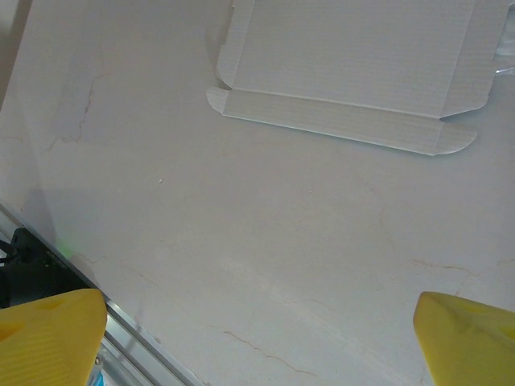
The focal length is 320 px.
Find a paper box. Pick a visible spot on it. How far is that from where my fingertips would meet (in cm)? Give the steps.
Where the fingertips would meet: pixel (260, 306), depth: about 9.4 cm
Paper box: pixel (346, 73), depth: about 27.2 cm
Ahead = object depth - fingertip depth = 27.2 - 9.4 = 17.8 cm
Right of the fingertips: about 7.7 cm
Down from the fingertips: about -13.7 cm
Straight-line distance = sqrt(ahead^2 + right^2 + down^2) = sqrt(17.8^2 + 7.7^2 + (-13.7)^2) = 23.7 cm
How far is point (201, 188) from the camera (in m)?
0.333
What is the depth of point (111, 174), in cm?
39.4
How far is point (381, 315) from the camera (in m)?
0.253
